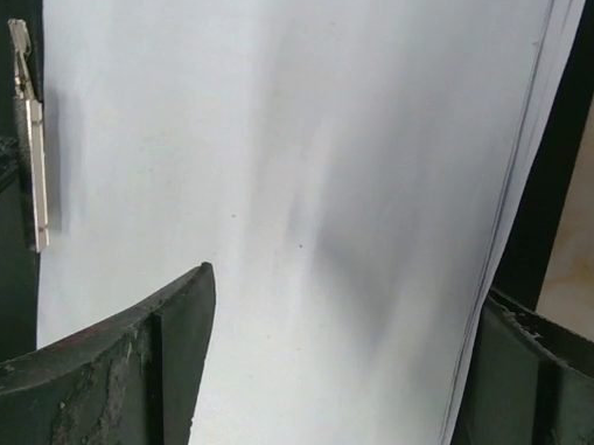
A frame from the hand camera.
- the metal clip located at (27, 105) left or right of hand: left
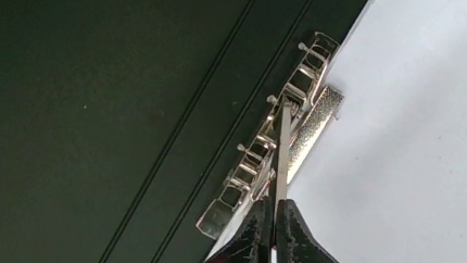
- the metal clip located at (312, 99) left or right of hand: right
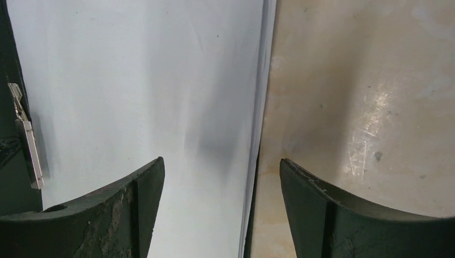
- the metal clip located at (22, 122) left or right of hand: left
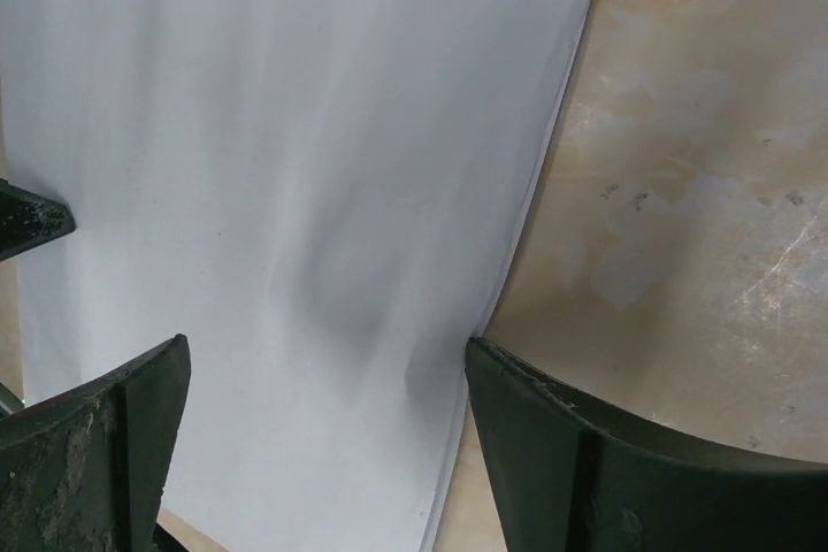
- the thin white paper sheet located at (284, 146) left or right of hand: left
